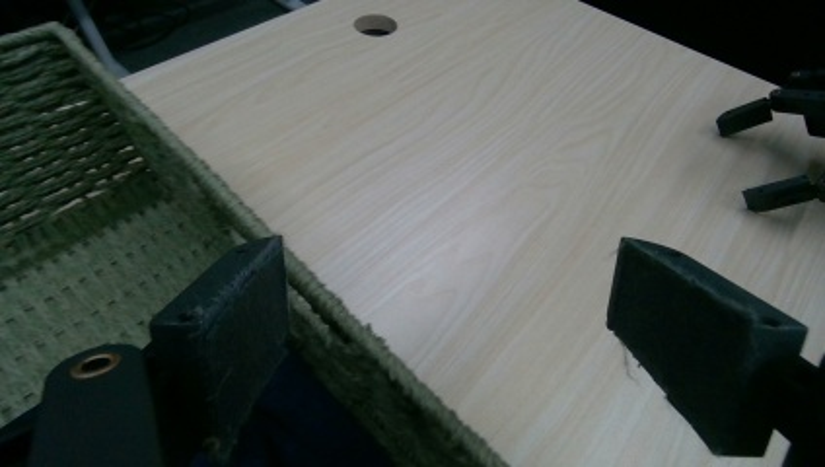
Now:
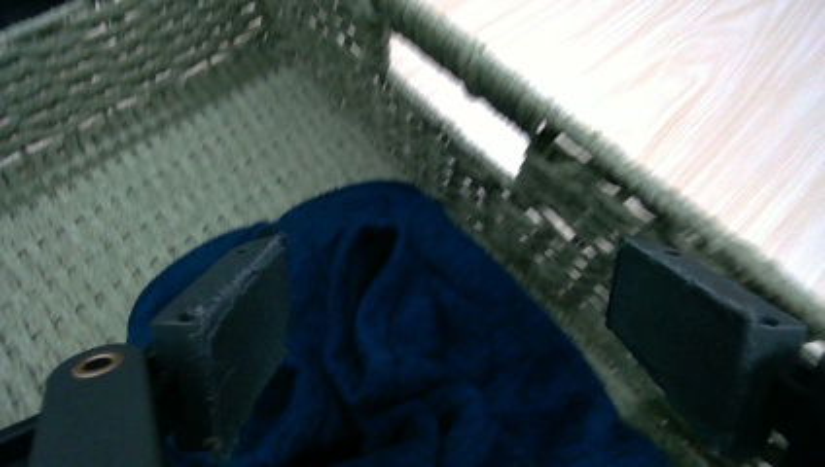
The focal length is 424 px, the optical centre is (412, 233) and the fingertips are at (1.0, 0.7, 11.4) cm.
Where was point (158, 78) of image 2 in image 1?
[24, 218]
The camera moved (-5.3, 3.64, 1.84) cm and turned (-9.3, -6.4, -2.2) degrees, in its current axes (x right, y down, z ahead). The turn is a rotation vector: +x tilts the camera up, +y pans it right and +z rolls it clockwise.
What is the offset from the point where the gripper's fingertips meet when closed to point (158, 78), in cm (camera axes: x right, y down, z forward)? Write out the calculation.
Match in image 1: (24, 218)
Lens distortion: small
With the camera's turn undone = (24, 218) rotated by (9.3, 6.4, 2.2) degrees = (99, 139)
Disparity in y = 139 - 78 = 61 px
Pixels from centre = 139 - 233 = -94 px
Depth = (focal length × move down - pixels from centre × move ahead) / disparity = (424 × 3.64 - (-94) × 1.84) / 61 = (1543.36 - (-172.96)) / 61 = 1716.32 / 61 = 28.1 cm
Right of the camera ≈ -17.1 cm
Down from the camera ≈ -10.4 cm
Offset = (right, down, depth) - fingertips = (-17.1, -10.4, 28.1) - (1.0, 0.7, 11.4) = (-18.1, -11.1, 16.7) cm
Between the fingers? no
